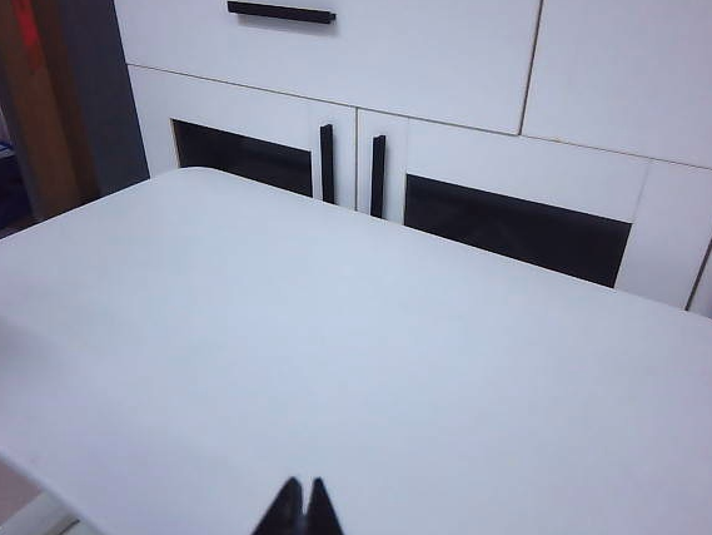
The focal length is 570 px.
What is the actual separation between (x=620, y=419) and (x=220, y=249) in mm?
418

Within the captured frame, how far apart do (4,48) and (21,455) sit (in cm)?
183.1

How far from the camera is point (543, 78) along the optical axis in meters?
0.56

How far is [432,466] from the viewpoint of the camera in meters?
0.38

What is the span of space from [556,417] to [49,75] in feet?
7.28

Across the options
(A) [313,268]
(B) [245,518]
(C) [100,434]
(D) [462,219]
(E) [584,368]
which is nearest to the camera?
(B) [245,518]

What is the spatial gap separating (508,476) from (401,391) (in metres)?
0.10

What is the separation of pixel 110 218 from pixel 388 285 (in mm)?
354

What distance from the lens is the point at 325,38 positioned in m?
0.67

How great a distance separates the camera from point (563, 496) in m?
0.37

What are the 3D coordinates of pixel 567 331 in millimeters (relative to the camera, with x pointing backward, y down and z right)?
(-510, 57, 189)

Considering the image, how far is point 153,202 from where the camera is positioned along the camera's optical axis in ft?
2.37

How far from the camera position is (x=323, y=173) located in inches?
29.40

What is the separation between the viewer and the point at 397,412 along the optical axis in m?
0.42

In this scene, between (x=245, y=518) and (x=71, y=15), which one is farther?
(x=71, y=15)

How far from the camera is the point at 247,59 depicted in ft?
2.43

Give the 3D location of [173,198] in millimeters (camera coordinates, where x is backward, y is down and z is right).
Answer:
(-730, -88, -234)

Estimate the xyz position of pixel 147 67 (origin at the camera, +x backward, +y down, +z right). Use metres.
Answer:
(-0.844, -0.297, -0.309)

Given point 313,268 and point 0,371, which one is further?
point 313,268

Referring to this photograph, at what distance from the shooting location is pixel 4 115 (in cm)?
187.1

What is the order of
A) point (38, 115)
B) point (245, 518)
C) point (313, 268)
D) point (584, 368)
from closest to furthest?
point (245, 518) → point (584, 368) → point (313, 268) → point (38, 115)

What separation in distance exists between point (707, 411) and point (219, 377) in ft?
1.23

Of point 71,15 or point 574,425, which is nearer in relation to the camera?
point 574,425
